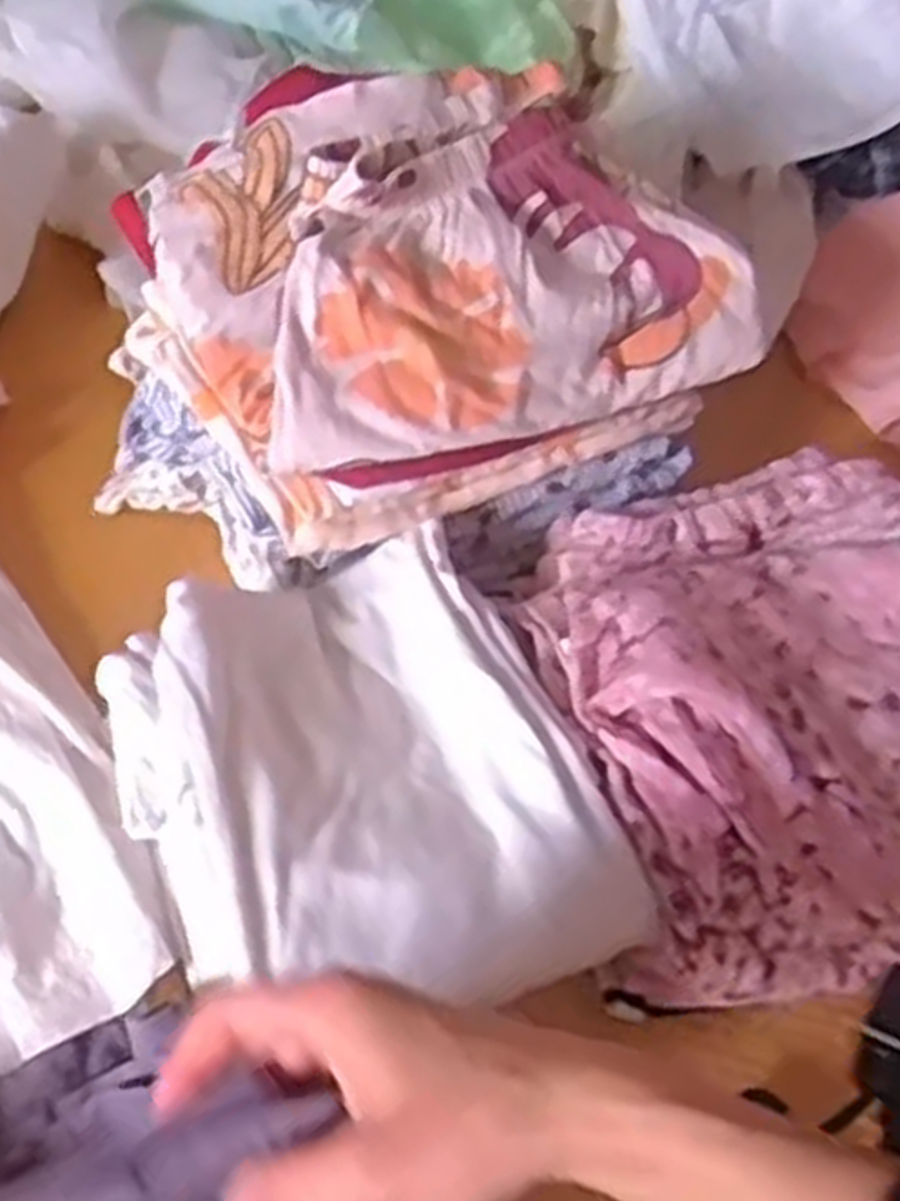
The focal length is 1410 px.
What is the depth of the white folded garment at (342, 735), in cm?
59.8
